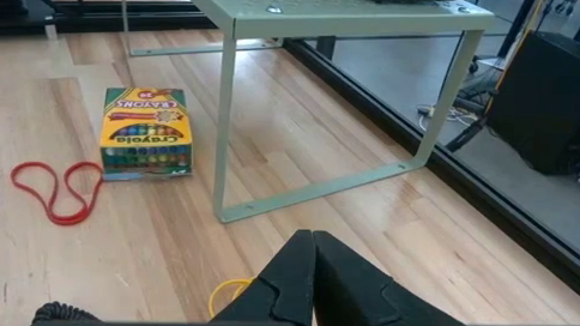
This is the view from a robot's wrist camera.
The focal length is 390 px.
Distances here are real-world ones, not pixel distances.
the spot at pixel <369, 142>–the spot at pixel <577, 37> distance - 106.0 inches
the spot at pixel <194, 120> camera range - 16.0 inches
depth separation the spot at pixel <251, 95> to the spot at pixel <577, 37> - 76.7 inches
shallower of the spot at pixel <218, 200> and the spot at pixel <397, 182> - the spot at pixel <218, 200>
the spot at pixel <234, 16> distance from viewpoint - 8.3 inches
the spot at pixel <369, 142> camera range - 16.9 inches
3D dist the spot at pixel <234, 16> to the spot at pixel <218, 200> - 5.2 inches
